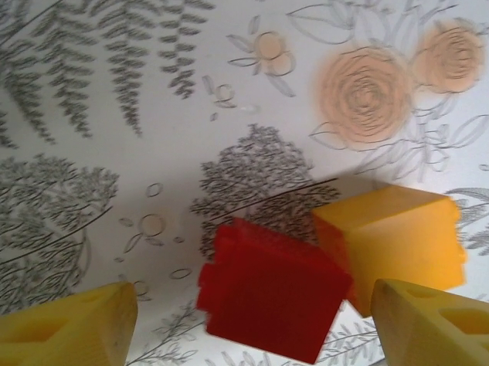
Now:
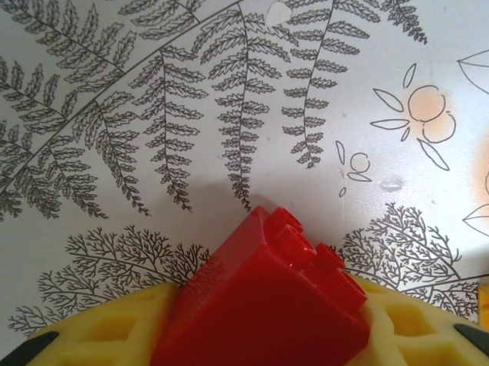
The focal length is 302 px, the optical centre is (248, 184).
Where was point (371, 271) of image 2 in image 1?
[245, 181]
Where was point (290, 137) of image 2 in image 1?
[167, 74]
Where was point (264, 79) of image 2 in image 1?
[142, 29]
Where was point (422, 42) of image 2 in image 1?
[258, 0]
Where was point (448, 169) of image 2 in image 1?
[293, 96]
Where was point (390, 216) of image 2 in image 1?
[253, 135]
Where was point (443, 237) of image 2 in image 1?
[297, 150]
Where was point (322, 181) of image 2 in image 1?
[196, 108]
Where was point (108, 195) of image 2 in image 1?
[18, 127]
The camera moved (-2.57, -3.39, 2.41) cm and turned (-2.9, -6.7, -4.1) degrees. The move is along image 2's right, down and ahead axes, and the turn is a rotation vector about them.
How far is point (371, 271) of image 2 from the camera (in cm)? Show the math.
In image 1: (245, 181)
Lens distortion: small
Without the rotation = (245, 181) rotated by (2.9, 6.7, 4.1) degrees = (281, 167)
Shift in y = 167 − 271 = -104 px
Pixels from centre = 167 − 184 = -17 px
Depth = (focal length × move down − pixels from centre × move ahead) ÷ shift = (302 × (-3.39) − (-17) × 2.41) ÷ (-104) = (-1023.78 − (-40.97)) ÷ (-104) = -982.81 ÷ (-104) = 9.5 cm
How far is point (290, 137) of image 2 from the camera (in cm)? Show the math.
In image 1: (167, 74)
Lens distortion: small
Without the rotation = (167, 74) rotated by (2.9, 6.7, 4.1) degrees = (211, 55)
Shift in y = 55 − 137 = -82 px
Pixels from centre = 55 − 184 = -129 px
Depth = (focal length × move down − pixels from centre × move ahead) ÷ shift = (302 × (-3.39) − (-129) × 2.41) ÷ (-82) = (-1023.78 − (-310.89)) ÷ (-82) = -712.89 ÷ (-82) = 8.7 cm
